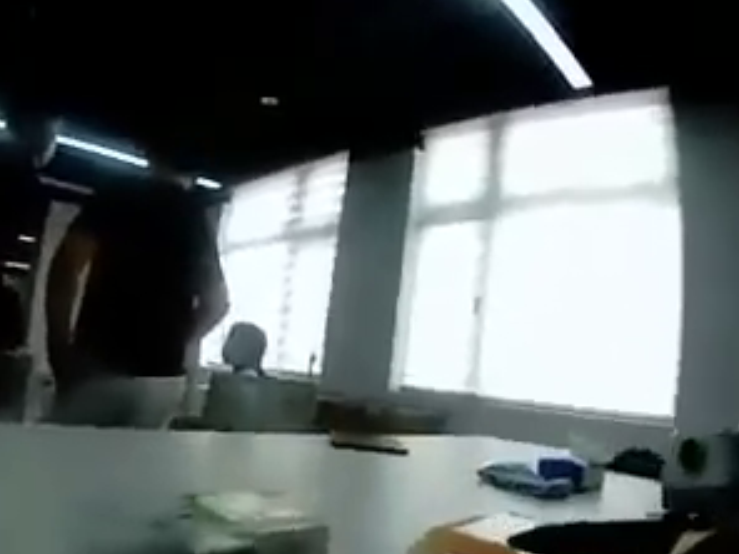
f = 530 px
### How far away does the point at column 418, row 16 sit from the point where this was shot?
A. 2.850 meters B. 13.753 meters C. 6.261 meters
A

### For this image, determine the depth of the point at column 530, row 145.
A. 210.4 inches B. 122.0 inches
B

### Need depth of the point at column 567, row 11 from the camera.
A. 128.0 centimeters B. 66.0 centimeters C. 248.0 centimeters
C

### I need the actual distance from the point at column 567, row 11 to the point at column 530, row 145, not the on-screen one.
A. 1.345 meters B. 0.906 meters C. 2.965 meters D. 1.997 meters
B

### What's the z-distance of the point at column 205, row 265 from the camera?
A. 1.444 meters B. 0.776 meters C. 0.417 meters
A

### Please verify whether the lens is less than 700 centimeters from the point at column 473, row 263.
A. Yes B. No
A

